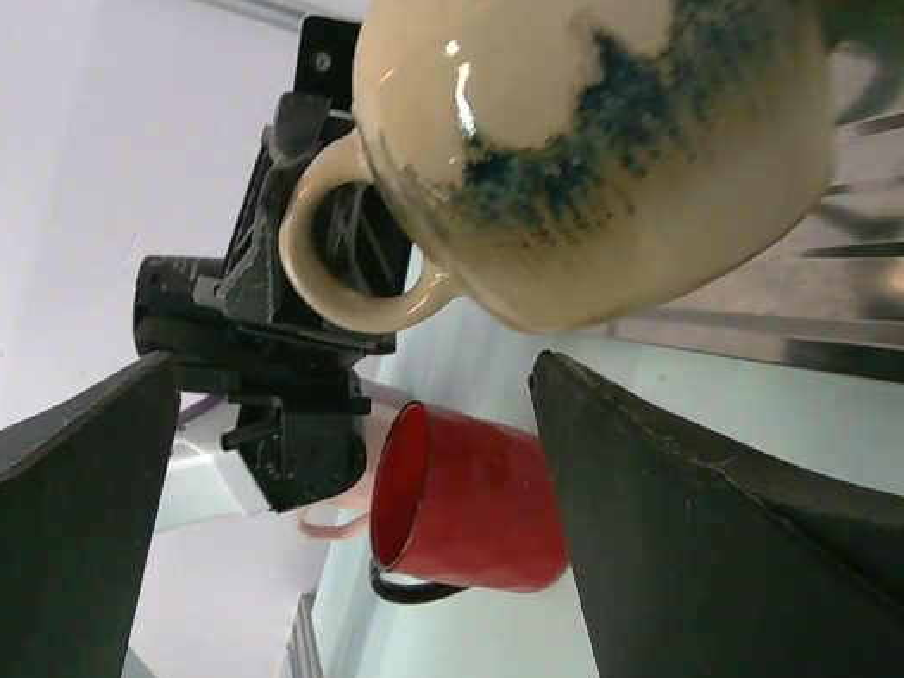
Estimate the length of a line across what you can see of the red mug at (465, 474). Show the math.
Real span ≈ 8.4 cm
Edges: (463, 414), (469, 585)
Apparent span = √((469 - 463)² + (585 - 414)²) = 171 px
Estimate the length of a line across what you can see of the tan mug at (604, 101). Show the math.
Real span ≈ 9.5 cm
Edges: (354, 104), (829, 99)
Apparent span = √((829 - 354)² + (104 - 99)²) = 475 px
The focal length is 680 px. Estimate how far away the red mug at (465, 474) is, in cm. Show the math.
Distance from the camera = focal length · real span / apparent span = 680 · 8.4 / 171 = 33.4 cm
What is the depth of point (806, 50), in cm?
12.1
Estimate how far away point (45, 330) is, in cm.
83.1
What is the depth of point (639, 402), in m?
0.111
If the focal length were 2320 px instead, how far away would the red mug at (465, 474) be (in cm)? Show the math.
Distance from the camera = focal length · real span / apparent span = 2320 · 8.4 / 171 = 114.0 cm
